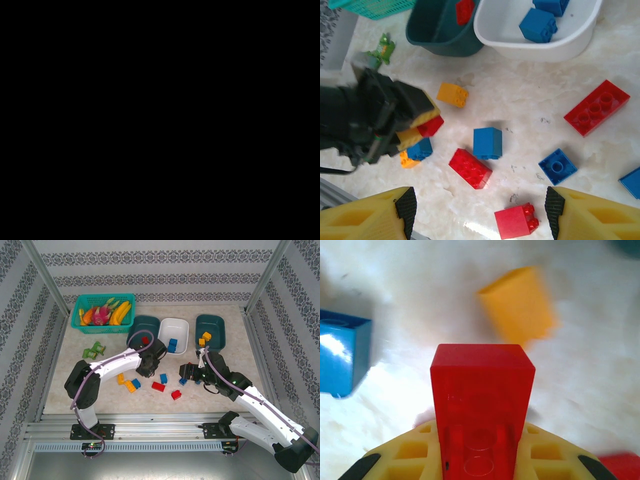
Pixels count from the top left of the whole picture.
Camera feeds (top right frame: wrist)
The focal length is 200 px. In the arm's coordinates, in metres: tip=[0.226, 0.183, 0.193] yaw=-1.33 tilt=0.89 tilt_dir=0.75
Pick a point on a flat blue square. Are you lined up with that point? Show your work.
Flat blue square: at (557, 166)
Going straight down, the gripper lands at: (555, 186)
Gap right in the picture: about 0.009 m
Gap up in the picture: about 0.023 m
Picture right, in the arm's axes = (cos(yaw), sin(yaw)) = (cos(-1.33), sin(-1.33)) = (0.238, -0.971)
Picture up, in the arm's axes = (-sin(yaw), cos(yaw)) = (0.971, 0.238)
Move = gap right * picture right + gap up * picture up = 0.009 * (0.238, -0.971) + 0.023 * (0.971, 0.238) = (0.024, -0.003) m
Target = tip + move = (0.226, 0.183) + (0.024, -0.003) = (0.250, 0.180) m
Length of the move = sqrt(0.024^2 + (-0.003)^2) = 0.024 m
Lined up (within 0.02 m)? 0.024 >= 0.02, so no
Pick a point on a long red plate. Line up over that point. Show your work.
Long red plate: at (596, 107)
Going straight down, the gripper lands at: (555, 186)
Gap right in the picture: about 0.058 m
Gap up in the picture: about 0.087 m
Picture right, in the arm's axes = (cos(yaw), sin(yaw)) = (cos(-1.33), sin(-1.33)) = (0.238, -0.971)
Picture up, in the arm's axes = (-sin(yaw), cos(yaw)) = (0.971, 0.238)
Move = gap right * picture right + gap up * picture up = 0.058 * (0.238, -0.971) + 0.087 * (0.971, 0.238) = (0.098, -0.036) m
Target = tip + move = (0.226, 0.183) + (0.098, -0.036) = (0.324, 0.147) m
Length of the move = sqrt(0.098^2 + (-0.036)^2) = 0.104 m
Lined up before moving (within 0.02 m)? 0.104 >= 0.02, so no
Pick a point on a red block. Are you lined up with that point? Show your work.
Red block: at (470, 167)
Going straight down, the gripper lands at: (555, 186)
Gap right in the picture: about -0.113 m
Gap up in the picture: about 0.027 m
Picture right, in the arm's axes = (cos(yaw), sin(yaw)) = (cos(-1.33), sin(-1.33)) = (0.238, -0.971)
Picture up, in the arm's axes = (-sin(yaw), cos(yaw)) = (0.971, 0.238)
Move = gap right * picture right + gap up * picture up = -0.113 * (0.238, -0.971) + 0.027 * (0.971, 0.238) = (-0.001, 0.116) m
Target = tip + move = (0.226, 0.183) + (-0.001, 0.116) = (0.225, 0.299) m
Length of the move = sqrt((-0.001)^2 + 0.116^2) = 0.116 m
Lined up (within 0.02 m)? 0.116 >= 0.02, so no
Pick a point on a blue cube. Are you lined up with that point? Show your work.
Blue cube: at (487, 142)
Going straight down, the gripper lands at: (555, 186)
Gap right in the picture: about -0.077 m
Gap up in the picture: about 0.058 m
Picture right, in the arm's axes = (cos(yaw), sin(yaw)) = (cos(-1.33), sin(-1.33)) = (0.238, -0.971)
Picture up, in the arm's axes = (-sin(yaw), cos(yaw)) = (0.971, 0.238)
Move = gap right * picture right + gap up * picture up = -0.077 * (0.238, -0.971) + 0.058 * (0.971, 0.238) = (0.038, 0.089) m
Target = tip + move = (0.226, 0.183) + (0.038, 0.089) = (0.264, 0.272) m
Length of the move = sqrt(0.038^2 + 0.089^2) = 0.097 m
Lined up (within 0.02 m)? 0.097 >= 0.02, so no
